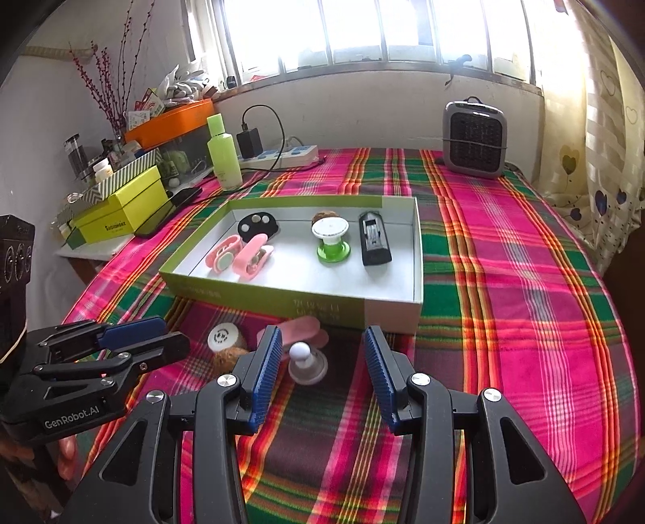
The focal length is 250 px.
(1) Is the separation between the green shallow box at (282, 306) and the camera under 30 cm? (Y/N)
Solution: Y
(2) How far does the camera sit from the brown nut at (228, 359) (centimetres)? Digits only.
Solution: 14.5
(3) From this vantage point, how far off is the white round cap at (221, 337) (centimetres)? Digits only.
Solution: 16.9
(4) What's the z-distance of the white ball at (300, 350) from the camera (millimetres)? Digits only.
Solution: 140
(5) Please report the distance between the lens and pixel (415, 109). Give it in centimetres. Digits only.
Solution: 49.0
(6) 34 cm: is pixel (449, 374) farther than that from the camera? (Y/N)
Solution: N
